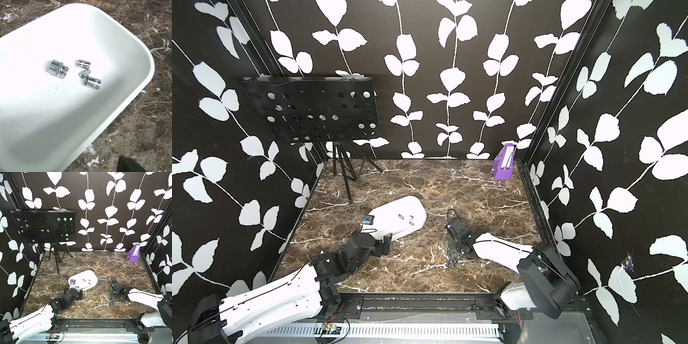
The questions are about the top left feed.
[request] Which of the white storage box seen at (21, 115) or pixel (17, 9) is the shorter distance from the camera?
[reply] The white storage box seen at (21, 115)
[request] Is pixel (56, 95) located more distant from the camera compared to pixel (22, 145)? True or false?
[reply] True
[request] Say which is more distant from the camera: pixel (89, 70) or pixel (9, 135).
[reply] Pixel (89, 70)
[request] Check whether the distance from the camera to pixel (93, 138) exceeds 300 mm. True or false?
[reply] False
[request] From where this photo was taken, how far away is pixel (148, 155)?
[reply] 243 mm
